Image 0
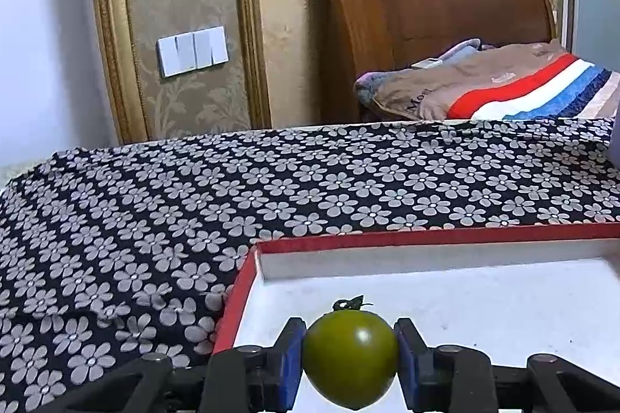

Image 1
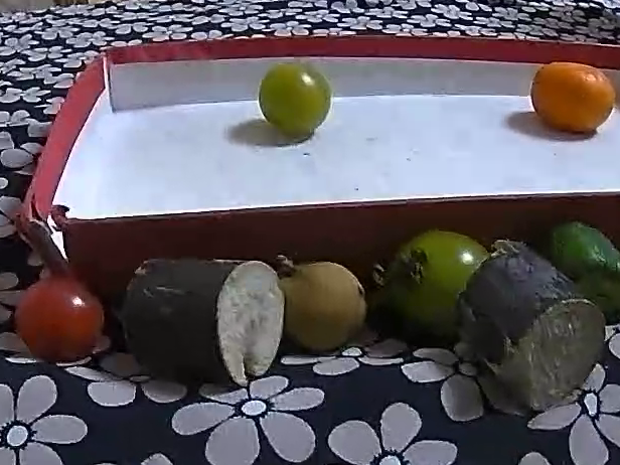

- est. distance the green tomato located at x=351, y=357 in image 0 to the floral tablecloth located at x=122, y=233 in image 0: 14 inches
